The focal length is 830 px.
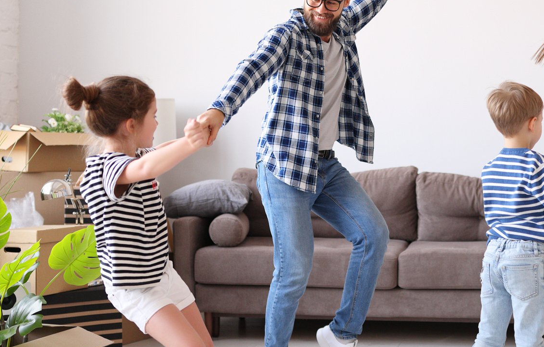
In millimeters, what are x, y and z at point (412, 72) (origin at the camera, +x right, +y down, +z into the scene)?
(776, -559, 4491)

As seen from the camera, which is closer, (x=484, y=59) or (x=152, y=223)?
(x=152, y=223)

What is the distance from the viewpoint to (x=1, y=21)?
16.2 feet

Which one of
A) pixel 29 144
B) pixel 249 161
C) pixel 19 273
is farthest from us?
pixel 249 161

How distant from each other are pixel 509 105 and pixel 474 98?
7.38 ft

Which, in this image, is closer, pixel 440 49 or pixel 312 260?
pixel 312 260

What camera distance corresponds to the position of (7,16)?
499 cm

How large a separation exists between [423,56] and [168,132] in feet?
4.71

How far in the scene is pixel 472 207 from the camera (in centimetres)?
400

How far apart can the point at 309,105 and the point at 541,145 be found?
203 cm

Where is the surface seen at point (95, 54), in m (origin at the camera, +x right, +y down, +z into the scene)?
(-1.03, -0.70, 5.02)

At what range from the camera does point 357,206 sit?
287cm

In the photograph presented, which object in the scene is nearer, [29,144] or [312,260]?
[312,260]

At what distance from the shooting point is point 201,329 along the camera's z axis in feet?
7.41

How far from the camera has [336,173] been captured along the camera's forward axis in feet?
9.47

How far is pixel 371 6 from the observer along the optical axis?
116 inches

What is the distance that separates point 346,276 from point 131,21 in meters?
2.59

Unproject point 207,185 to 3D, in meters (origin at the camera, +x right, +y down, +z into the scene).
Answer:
(-0.31, 0.06, 4.07)

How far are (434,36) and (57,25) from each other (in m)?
2.24

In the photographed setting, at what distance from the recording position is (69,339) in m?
2.64

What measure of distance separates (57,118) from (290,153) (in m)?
1.79

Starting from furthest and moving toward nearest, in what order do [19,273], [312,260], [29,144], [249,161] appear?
[249,161]
[29,144]
[312,260]
[19,273]

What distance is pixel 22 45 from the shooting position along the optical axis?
5.13 meters
